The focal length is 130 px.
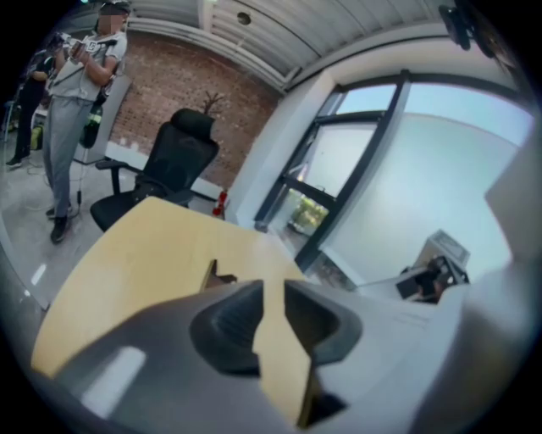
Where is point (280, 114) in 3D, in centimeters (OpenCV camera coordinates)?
(12.6, -157.2, 165.4)

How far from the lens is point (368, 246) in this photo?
65.7cm

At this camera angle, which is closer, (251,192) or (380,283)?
(380,283)

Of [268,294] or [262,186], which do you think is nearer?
[268,294]

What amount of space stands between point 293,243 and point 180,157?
1.253 meters

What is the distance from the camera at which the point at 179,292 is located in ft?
0.625

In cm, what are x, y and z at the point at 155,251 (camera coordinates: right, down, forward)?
(-26.8, 7.9, 22.7)

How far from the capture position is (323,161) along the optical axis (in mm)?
1208

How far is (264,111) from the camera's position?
6.733ft

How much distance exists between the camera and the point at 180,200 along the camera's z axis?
538 millimetres

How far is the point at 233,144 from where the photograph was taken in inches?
85.43

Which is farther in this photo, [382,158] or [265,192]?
[265,192]

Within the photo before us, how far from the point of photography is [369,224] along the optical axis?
27.11 inches

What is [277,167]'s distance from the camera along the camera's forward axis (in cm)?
148.8

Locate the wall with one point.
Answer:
(162, 86)

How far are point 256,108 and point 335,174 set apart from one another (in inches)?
82.68

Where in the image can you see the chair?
(174, 165)

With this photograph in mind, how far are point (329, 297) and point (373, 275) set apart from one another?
796 millimetres

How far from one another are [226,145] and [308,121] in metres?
1.538
